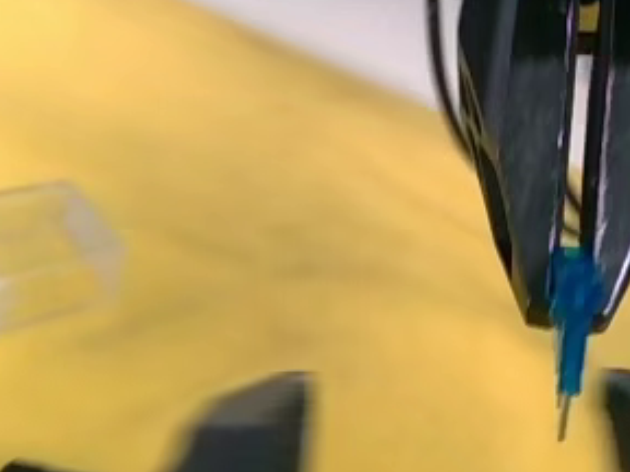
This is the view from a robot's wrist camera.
In this image, the depth of pixel [537, 250] is roughly four inches.
The 3D distance between pixel [261, 261] and pixel [537, 263] comes to nine inches.
Pixel [261, 261] is at a depth of thirteen inches.
From the viewpoint of this photo, pixel [320, 79] is eighteen inches away.
Of pixel [250, 320] and pixel [248, 451], nearest the camera position is pixel [248, 451].
From the lens, pixel [473, 71] is about four inches away.
The distance separating pixel [537, 250] and pixel [320, 79] is roughly fourteen inches.
